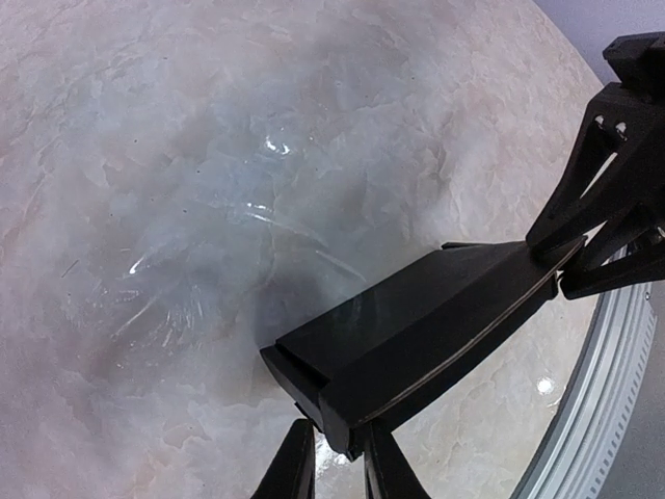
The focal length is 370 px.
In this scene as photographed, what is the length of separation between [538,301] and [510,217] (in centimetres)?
14.9

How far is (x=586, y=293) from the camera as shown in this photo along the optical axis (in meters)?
0.134

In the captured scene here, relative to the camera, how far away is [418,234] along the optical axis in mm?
231

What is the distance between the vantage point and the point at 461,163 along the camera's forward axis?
256mm

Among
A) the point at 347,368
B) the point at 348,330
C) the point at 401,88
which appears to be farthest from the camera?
the point at 401,88

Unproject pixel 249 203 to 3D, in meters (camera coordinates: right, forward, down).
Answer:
(-0.046, 0.197, -0.026)

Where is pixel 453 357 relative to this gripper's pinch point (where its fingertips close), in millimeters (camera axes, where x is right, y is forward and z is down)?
(35, 9, -19)

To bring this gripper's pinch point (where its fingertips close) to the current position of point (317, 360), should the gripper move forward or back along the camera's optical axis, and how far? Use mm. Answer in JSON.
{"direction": "forward", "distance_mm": 39}

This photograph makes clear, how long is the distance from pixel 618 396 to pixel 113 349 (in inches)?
17.58

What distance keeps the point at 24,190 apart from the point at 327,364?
0.613 ft

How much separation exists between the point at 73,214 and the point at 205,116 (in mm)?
93

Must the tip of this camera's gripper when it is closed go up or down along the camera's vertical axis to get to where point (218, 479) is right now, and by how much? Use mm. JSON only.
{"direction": "down", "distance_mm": 71}

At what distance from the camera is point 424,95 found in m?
0.257

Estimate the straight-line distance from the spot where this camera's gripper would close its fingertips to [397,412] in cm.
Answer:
1.8

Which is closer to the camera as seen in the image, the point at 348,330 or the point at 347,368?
the point at 347,368

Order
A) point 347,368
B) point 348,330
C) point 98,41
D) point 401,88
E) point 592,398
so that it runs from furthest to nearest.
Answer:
point 592,398, point 401,88, point 98,41, point 348,330, point 347,368

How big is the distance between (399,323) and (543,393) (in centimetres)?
21.1

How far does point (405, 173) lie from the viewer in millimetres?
236

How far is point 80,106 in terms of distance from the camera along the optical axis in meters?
0.170

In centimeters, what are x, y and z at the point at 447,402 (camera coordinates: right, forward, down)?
(7.3, 21.6, 9.8)

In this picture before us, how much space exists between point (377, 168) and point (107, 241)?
165 mm

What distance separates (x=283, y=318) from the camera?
19.2 centimetres

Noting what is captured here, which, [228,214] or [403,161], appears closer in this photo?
[228,214]

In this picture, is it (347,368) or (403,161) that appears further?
(403,161)

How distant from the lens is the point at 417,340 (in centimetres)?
11.4

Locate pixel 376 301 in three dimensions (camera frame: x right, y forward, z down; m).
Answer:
(0.020, 0.172, 0.024)

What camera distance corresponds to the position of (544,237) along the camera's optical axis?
0.131 m
